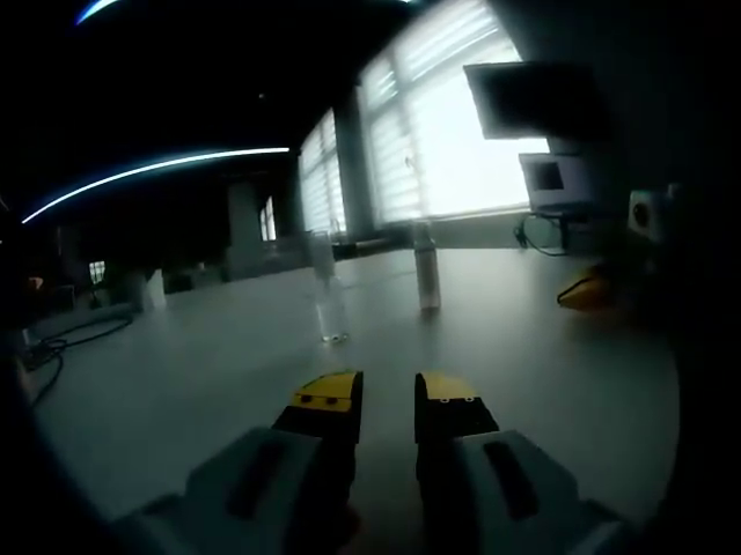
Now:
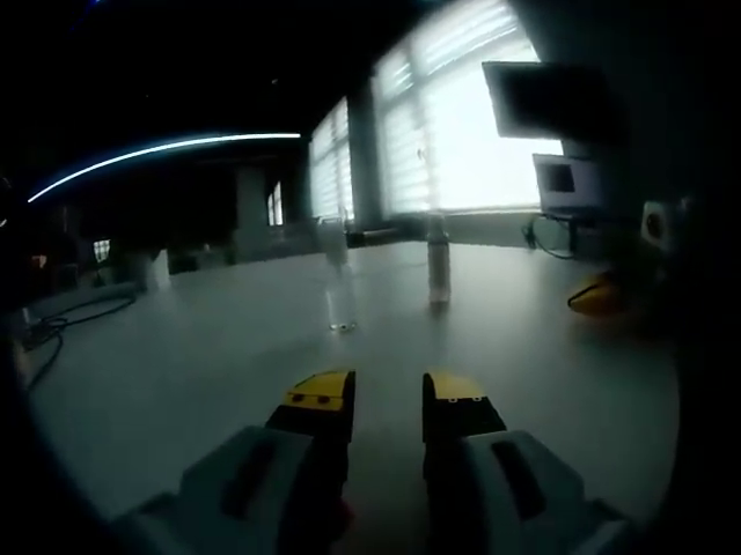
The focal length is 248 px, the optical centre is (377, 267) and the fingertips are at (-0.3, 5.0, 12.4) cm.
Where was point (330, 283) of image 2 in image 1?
[320, 296]
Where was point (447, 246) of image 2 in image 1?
[434, 252]
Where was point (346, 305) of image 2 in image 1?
[337, 317]
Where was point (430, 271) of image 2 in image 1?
[418, 278]
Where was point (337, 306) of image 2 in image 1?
[328, 319]
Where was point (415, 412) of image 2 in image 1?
[408, 415]
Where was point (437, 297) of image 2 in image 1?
[427, 303]
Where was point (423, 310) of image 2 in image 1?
[414, 317]
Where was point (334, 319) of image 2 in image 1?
[325, 332]
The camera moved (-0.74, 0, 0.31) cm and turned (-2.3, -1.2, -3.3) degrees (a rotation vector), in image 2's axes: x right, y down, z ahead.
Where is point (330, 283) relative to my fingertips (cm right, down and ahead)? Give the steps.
Match in image 1: (320, 296)
Lens distortion: small
Without the rotation = (320, 296) rotated by (2.3, 1.2, 3.3) degrees = (324, 283)
Disparity in x = 324 - 330 = -6 px, too small to triangulate
Depth by eye ≈ 26.2 cm
Right of the camera = (x - centre x) · depth / focal length = (330 - 377) · 26.2 / 248 = -5.0 cm
Down from the camera = (y - centre y) · depth / focal length = (283 - 267) · 26.2 / 248 = 1.7 cm
From the fingertips = (right, down, depth) - fingertips = (-5.0, 1.7, 26.2) - (-0.3, 5.0, 12.4) = (-4.7, -3.3, 13.8) cm
Is that point where the fingertips would close? no
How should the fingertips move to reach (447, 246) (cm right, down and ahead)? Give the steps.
Match in image 1: (434, 252)
Lens distortion: small
Without the rotation = (434, 252) rotated by (2.3, 1.2, 3.3) degrees = (441, 245)
Disparity in x = 441 - 447 = -6 px, too small to triangulate
Depth by eye ≈ 31.4 cm
Right of the camera ≈ 9.2 cm
Down from the camera ≈ -2.7 cm
From the fingertips = (right, down, depth) - fingertips = (9.2, -2.7, 31.4) - (-0.3, 5.0, 12.4) = (9.5, -7.7, 19.0) cm
Is that point where the fingertips would close? no
